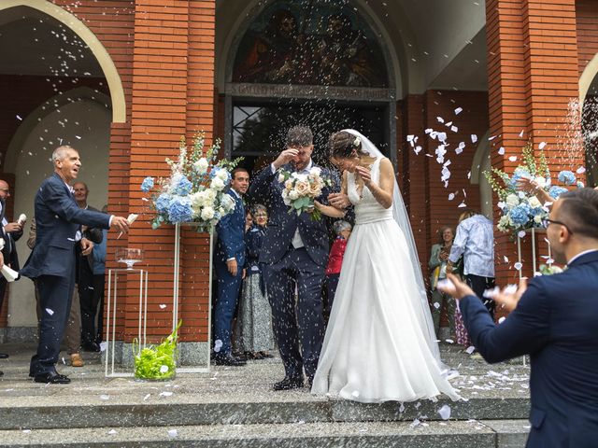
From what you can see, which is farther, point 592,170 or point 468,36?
point 592,170

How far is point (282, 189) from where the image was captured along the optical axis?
5.54 m

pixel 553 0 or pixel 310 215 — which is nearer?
pixel 310 215

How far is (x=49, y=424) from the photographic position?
16.1 feet

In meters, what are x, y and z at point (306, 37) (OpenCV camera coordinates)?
(0.14, -3.70, 12.87)

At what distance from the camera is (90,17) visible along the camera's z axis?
27.7 feet

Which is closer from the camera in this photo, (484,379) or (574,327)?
(574,327)

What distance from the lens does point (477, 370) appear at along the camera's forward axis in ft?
23.2

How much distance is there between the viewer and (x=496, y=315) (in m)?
8.41

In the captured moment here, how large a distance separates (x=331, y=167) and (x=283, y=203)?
7579 millimetres

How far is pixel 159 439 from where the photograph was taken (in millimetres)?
4551

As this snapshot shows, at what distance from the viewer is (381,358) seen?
490 centimetres

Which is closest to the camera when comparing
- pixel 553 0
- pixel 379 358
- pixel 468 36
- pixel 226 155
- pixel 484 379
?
pixel 379 358

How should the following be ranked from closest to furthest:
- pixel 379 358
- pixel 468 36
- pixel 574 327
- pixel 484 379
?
pixel 574 327, pixel 379 358, pixel 484 379, pixel 468 36

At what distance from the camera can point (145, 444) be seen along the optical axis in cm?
450

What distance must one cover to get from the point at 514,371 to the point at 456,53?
5.88 meters

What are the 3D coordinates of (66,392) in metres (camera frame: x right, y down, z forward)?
(-1.99, 1.45, 5.57)

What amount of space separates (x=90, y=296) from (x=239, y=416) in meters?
5.27

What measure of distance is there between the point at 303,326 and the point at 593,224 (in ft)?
10.9

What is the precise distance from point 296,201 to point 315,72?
25.9 ft

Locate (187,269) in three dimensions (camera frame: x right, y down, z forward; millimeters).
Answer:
(-1320, 536, 7672)

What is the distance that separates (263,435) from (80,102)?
9492 millimetres

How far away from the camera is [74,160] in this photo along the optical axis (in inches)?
252
